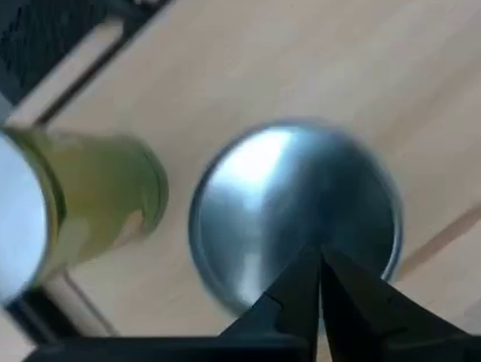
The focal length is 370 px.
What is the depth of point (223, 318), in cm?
23.0
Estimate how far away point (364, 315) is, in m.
0.066
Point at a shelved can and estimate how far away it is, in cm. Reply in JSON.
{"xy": [32, 198], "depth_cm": 12.6}
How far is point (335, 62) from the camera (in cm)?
20.4
